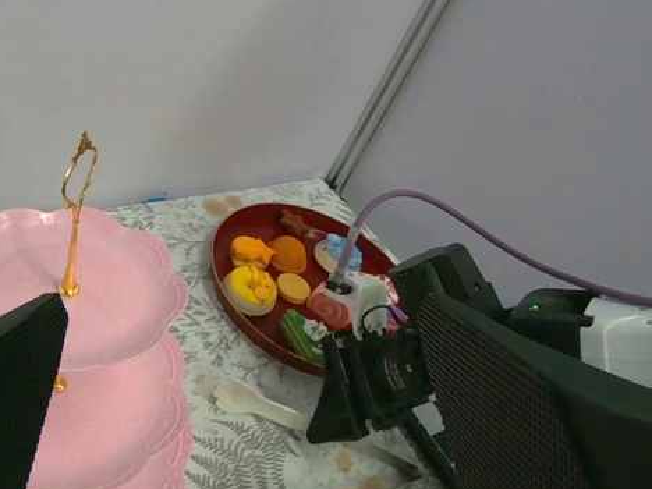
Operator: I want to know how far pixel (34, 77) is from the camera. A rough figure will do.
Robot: 566 millimetres
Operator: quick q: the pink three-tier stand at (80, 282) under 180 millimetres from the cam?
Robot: Nope
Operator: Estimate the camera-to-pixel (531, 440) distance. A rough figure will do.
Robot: 97 millimetres
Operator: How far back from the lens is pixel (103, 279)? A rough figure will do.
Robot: 396 millimetres
